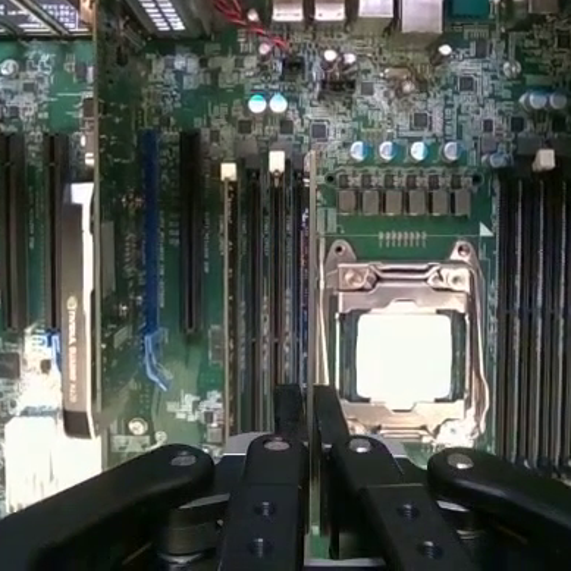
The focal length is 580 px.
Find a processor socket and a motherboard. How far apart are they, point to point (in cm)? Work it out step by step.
Processor socket: at (404, 325), depth ≈ 25.9 cm
Motherboard: at (172, 229), depth ≈ 26.5 cm
Gap in the image plane ≈ 11.3 cm
Depth gap = 26.5 - 25.9 = 0.6 cm
Straight-line distance = sqrt(gap in the image plane^2 + depth gap^2) = sqrt(11.3^2 + 0.6^2) = 11.3 cm
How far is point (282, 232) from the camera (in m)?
0.26
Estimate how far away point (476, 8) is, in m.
0.25
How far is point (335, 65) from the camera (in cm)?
25.8
